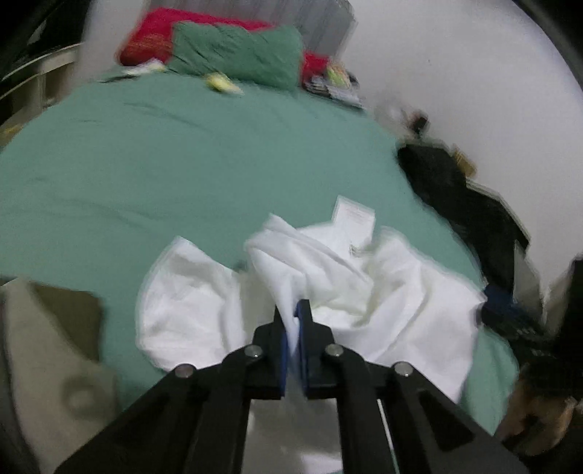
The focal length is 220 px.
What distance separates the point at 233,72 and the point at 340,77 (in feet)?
2.134

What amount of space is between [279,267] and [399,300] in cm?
10.0

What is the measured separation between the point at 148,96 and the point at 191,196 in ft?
1.486

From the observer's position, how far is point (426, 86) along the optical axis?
1.500 m

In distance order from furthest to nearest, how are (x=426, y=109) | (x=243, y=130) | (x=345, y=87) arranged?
1. (x=426, y=109)
2. (x=345, y=87)
3. (x=243, y=130)

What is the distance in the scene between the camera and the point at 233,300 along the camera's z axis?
155mm

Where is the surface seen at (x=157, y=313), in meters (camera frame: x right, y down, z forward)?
(-0.094, 0.046, 0.134)

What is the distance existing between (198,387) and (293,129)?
1.763 ft

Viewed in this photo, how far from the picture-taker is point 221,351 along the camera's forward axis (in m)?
0.133

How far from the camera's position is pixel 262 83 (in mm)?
733

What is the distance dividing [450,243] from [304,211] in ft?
1.301

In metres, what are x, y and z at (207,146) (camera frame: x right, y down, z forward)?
(-0.132, -0.164, 0.315)

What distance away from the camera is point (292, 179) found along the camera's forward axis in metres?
0.333

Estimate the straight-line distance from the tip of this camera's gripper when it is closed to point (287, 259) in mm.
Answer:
33

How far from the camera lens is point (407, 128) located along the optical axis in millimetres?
1758

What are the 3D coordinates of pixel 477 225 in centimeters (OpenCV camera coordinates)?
(52.3, -6.2, 45.4)

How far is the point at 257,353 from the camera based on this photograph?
78mm

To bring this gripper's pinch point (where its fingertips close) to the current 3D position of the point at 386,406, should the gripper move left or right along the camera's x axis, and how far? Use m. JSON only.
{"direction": "right", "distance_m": 0.035}

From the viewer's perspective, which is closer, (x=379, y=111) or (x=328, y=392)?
(x=328, y=392)

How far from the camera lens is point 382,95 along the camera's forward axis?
1612mm

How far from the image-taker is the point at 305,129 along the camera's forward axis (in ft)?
1.674

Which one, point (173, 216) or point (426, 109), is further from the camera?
point (426, 109)

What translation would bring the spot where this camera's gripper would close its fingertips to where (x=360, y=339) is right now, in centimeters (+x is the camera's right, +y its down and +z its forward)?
(4.9, 2.7, 0.6)

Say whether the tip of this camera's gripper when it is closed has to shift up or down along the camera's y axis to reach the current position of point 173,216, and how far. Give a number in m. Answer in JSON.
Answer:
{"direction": "up", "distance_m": 0.068}

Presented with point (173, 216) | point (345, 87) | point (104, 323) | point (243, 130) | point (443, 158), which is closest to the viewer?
point (104, 323)

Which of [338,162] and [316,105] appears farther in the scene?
[316,105]

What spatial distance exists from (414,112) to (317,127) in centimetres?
201.7
